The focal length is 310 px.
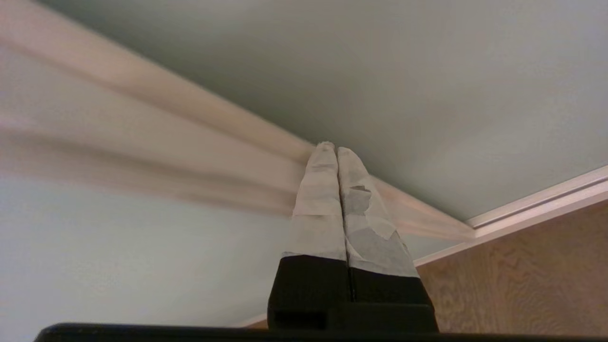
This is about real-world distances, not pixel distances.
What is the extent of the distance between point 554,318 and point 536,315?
28 mm

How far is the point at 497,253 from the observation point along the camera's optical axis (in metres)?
0.69

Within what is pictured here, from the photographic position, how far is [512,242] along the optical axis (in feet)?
2.21

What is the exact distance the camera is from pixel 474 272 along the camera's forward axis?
706 mm

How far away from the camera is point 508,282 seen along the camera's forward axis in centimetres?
66.9

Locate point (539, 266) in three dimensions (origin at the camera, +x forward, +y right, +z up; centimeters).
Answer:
(64.9, 50.3, -20.2)

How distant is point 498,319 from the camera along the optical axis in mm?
663

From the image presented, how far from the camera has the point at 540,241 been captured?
656mm

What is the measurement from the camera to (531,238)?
0.66 meters

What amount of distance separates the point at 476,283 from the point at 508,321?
9.1 cm

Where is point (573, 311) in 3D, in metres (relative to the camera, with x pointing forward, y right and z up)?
(0.606, 0.536, -0.277)

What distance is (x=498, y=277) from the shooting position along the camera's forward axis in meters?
0.68

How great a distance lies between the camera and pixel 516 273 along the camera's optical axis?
2.187 feet

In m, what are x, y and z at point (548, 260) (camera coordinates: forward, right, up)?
(0.644, 0.518, -0.187)
